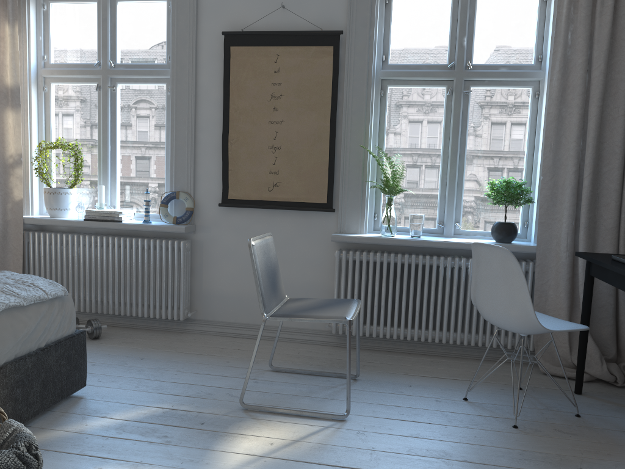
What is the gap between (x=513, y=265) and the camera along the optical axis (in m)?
2.41

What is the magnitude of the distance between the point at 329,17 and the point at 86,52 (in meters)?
1.78

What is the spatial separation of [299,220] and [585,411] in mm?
1969

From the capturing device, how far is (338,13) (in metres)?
3.41

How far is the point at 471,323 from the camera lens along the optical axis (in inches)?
134

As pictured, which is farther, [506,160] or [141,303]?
[141,303]

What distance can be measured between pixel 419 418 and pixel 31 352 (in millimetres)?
1722

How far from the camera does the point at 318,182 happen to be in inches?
138

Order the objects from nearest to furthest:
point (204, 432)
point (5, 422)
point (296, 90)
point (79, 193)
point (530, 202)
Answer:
point (5, 422)
point (204, 432)
point (530, 202)
point (296, 90)
point (79, 193)

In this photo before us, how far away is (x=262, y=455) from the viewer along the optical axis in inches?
83.4

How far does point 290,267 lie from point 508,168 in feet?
5.07

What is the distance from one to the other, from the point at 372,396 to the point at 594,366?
4.37ft

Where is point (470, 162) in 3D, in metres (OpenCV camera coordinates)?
(1.02, -0.53, 3.49)

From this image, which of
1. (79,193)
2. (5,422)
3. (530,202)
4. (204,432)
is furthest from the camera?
(79,193)

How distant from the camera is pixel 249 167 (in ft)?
11.8

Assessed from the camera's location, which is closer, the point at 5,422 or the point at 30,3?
the point at 5,422

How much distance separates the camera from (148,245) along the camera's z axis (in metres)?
3.67

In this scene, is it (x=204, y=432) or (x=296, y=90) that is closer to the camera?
(x=204, y=432)

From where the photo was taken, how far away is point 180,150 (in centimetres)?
367

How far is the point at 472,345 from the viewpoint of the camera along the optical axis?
334cm

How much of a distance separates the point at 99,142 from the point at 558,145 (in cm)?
305

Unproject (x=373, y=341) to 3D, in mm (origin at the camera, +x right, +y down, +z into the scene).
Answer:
(400, 636, 3565)

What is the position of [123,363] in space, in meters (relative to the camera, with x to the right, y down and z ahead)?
(-1.08, 0.68, 3.10)
